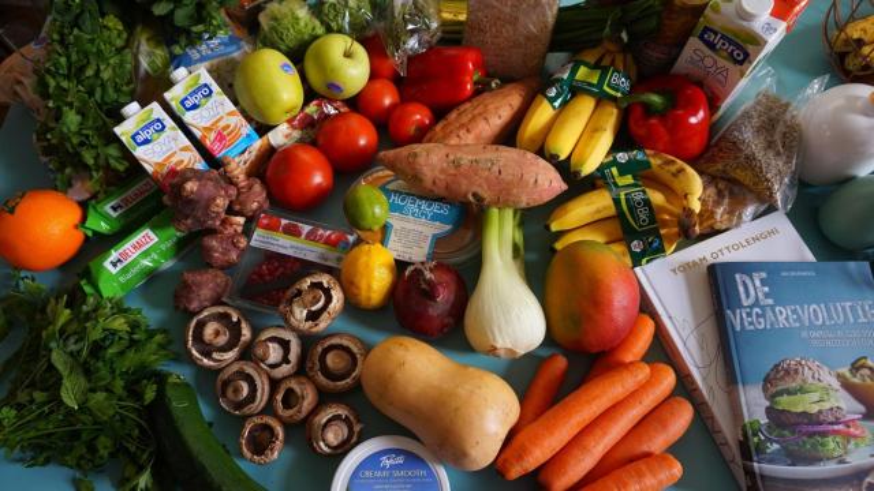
(1) Give me the depth of the plastic packaging at <754, 156>. Roughly is fine.
Solution: About 77 centimetres.
(2) Planning a pinch grasp on the banana bunch at <663, 195>: how wide is it? Roughly is fine.
Solution: That'd be about 13 centimetres.
(3) Across, is the banana at <598, 209> bigger than 2 centimetres? Write 1 for yes and 0 for no.
Solution: 1
(4) Before I do anything, I need to know how wide the cookbook at <698, 318> is. Roughly is fine.
Solution: Around 19 centimetres across.
